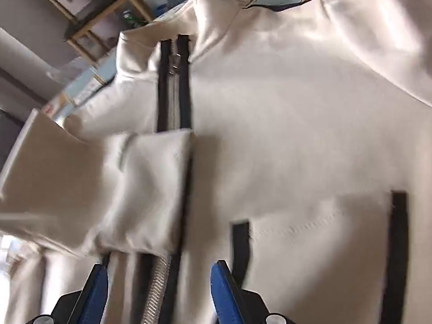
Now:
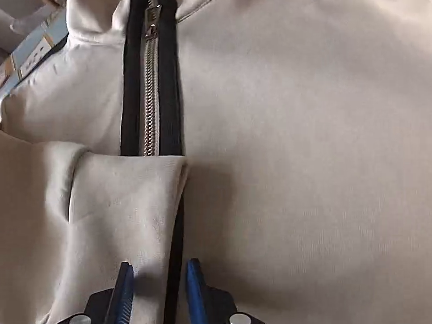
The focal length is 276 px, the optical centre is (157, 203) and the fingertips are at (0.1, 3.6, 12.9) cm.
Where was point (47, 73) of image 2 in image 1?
[100, 100]
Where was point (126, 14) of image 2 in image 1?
[158, 60]
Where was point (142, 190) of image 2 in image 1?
[167, 148]
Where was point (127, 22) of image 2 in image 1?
[159, 65]
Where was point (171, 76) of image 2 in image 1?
[185, 95]
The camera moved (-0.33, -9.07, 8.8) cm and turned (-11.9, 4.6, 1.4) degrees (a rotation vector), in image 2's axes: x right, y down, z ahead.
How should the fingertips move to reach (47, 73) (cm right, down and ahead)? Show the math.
In image 1: (100, 100)
Lens distortion: too large to triangulate
Estimated depth: about 24.7 cm
Right of the camera: about -11.4 cm
Down from the camera: about -13.5 cm
From the fingertips = (right, down, depth) - fingertips = (-11.4, -13.5, 24.7) - (0.1, 3.6, 12.9) = (-11.5, -17.1, 11.8) cm
Between the fingers? no
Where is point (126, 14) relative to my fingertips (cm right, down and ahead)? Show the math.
In image 1: (158, 60)
Lens distortion: too large to triangulate
Estimated depth: about 18.7 cm
Right of the camera: about -2.5 cm
Down from the camera: about -15.5 cm
From the fingertips = (right, down, depth) - fingertips = (-2.5, -15.5, 18.7) - (0.1, 3.6, 12.9) = (-2.6, -19.1, 5.8) cm
Between the fingers? no
